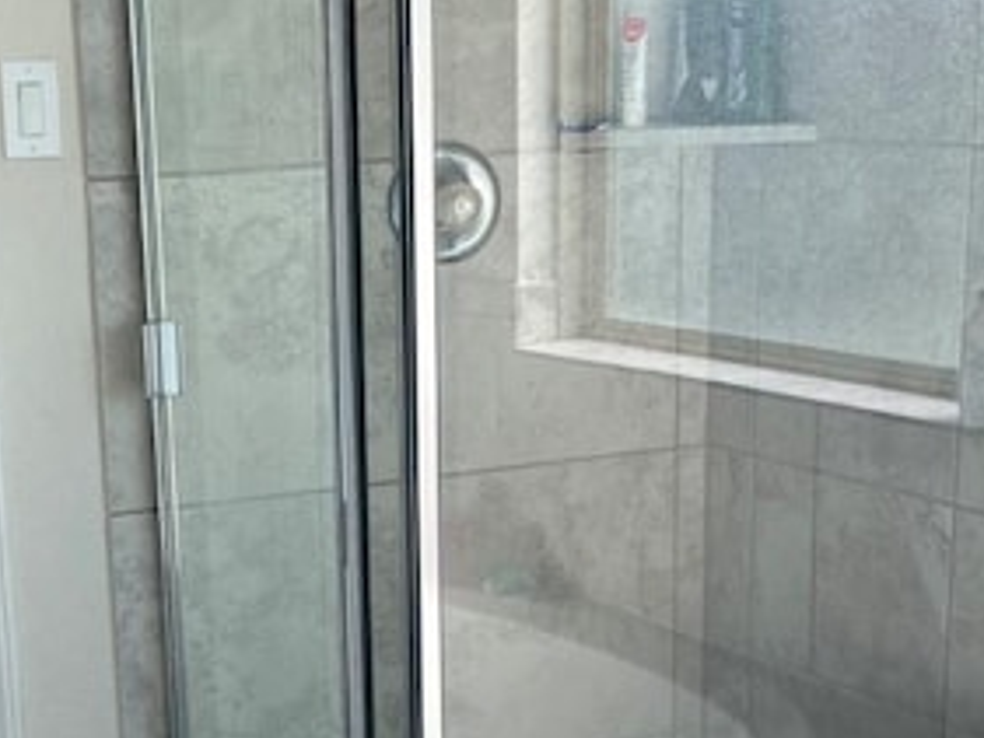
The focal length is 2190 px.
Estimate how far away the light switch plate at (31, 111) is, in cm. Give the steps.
Edge pixels: (28, 60), (33, 162)
Real size ≈ 13.2 cm
Size in the image = √((33 − 28)² + (162 − 60)²) = 102 px
Depth = focal length × real size ÷ size in the image = 2190 × 13.2 ÷ 102 = 283.4 cm
